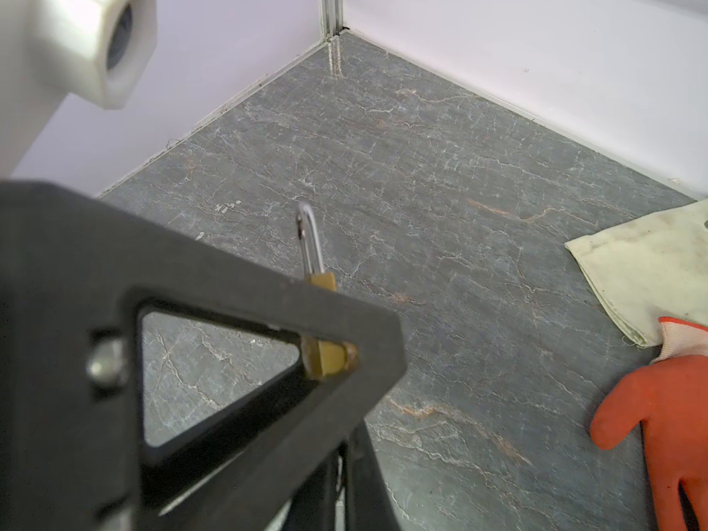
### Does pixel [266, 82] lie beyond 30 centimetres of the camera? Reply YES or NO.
YES

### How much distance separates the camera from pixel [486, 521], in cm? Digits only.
30.9

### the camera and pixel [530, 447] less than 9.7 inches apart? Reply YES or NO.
NO

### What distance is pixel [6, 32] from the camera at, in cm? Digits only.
6.1

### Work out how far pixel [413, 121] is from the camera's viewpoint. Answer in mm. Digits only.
537

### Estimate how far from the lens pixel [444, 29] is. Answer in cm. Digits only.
56.5

